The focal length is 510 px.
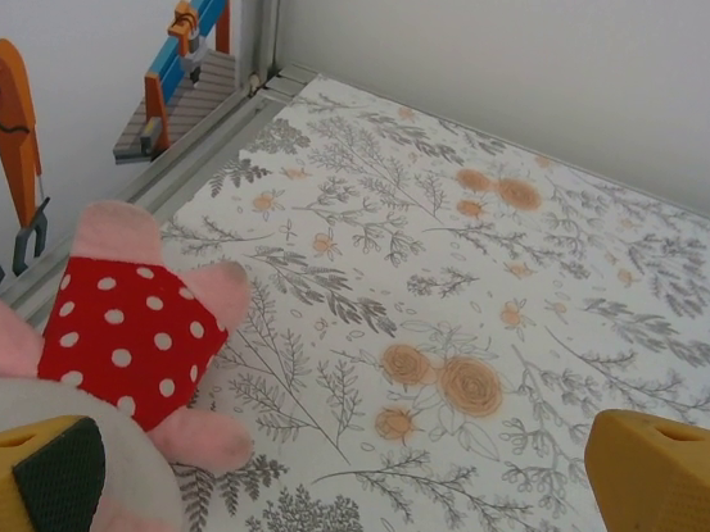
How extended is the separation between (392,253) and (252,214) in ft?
0.348

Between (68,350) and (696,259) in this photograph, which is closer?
(68,350)

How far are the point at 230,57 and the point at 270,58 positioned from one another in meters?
0.048

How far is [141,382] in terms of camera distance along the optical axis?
21.2 cm

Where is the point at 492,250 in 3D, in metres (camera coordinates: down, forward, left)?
(-0.012, 0.390, -0.104)

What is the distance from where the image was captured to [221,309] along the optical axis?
25.9 centimetres

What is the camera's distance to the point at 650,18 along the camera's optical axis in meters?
0.442

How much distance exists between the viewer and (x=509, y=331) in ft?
1.123

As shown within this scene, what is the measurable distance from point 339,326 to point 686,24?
40.0 centimetres

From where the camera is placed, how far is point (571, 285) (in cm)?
38.2

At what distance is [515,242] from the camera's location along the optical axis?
1.315 ft

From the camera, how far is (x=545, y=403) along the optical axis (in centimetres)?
31.2

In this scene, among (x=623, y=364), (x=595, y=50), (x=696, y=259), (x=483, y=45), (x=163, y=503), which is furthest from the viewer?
(x=483, y=45)

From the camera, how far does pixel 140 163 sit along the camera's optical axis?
1.443 feet

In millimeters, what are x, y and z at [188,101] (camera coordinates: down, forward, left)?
(-157, 471, 160)

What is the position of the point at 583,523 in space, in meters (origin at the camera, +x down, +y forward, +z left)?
(0.134, 0.269, -0.118)

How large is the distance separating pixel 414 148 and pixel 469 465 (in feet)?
0.929

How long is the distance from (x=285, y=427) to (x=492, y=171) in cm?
30.1

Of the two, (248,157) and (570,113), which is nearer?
(248,157)

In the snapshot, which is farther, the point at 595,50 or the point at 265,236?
the point at 595,50

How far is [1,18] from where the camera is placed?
0.861ft

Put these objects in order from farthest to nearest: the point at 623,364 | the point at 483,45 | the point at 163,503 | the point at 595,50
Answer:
the point at 483,45, the point at 595,50, the point at 623,364, the point at 163,503

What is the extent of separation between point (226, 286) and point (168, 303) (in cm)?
3.2
